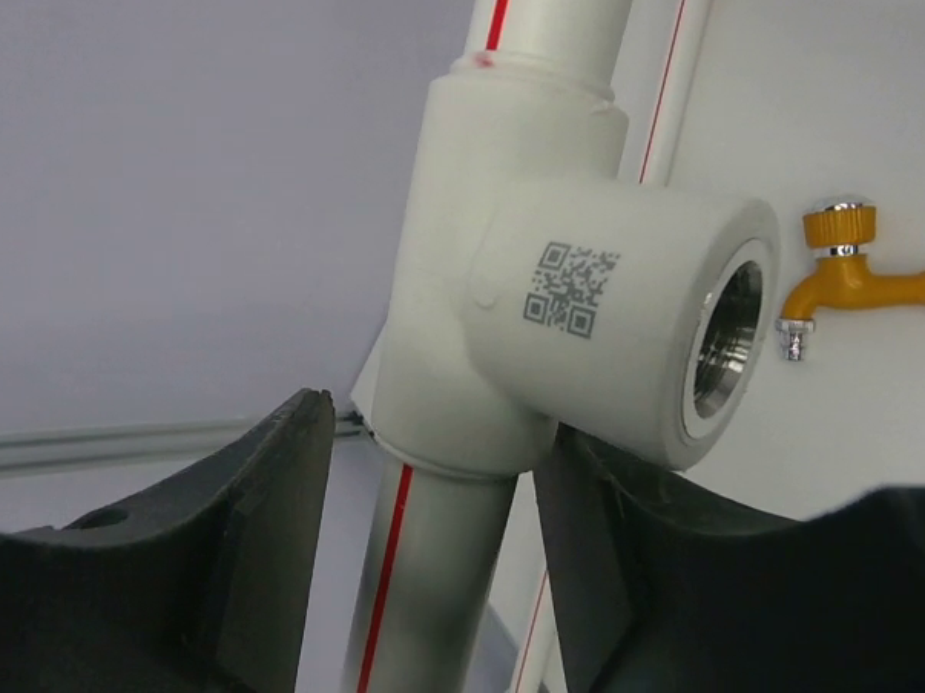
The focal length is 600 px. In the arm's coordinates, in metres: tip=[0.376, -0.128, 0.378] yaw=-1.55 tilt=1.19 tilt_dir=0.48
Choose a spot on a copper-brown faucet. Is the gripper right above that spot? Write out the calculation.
Copper-brown faucet: pixel (842, 282)
Going straight down, the gripper lands at: (838, 393)
Error right in the picture: about 0.012 m
Error up in the picture: about 0.069 m
Picture right, in the arm's axes = (cos(yaw), sin(yaw)) = (cos(-1.55), sin(-1.55)) = (0.021, -1.000)
Picture up, in the arm's axes = (-sin(yaw), cos(yaw)) = (1.000, 0.021)
Move = error right * picture right + error up * picture up = 0.012 * (0.021, -1.000) + 0.069 * (1.000, 0.021) = (0.069, -0.011) m
Goal = tip + move = (0.376, -0.128) + (0.069, -0.011) = (0.445, -0.139) m
Distance to move = sqrt(0.069^2 + (-0.011)^2) = 0.070 m
Lined up (within 0.02 m)? 0.070 >= 0.02, so no
